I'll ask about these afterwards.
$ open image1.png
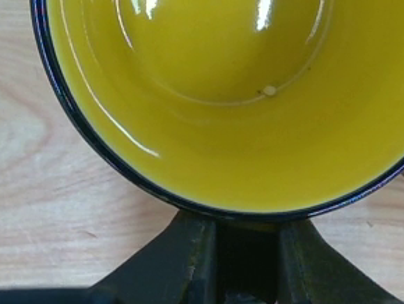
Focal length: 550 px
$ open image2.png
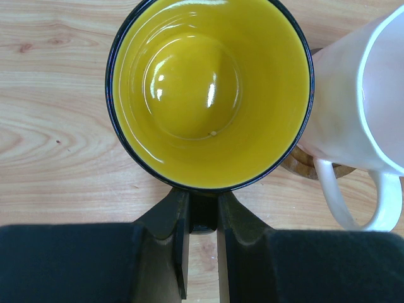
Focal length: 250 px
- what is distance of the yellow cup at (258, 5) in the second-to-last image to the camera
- 137 mm
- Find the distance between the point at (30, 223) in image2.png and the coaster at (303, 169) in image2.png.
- 221 mm
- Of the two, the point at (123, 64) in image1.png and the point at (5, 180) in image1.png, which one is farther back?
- The point at (5, 180) in image1.png
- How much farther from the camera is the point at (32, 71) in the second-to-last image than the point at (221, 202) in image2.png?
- 87 mm
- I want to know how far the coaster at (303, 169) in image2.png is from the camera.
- 204 mm
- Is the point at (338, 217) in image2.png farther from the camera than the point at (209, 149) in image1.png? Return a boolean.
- True
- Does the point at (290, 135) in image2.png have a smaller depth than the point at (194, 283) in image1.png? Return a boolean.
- False
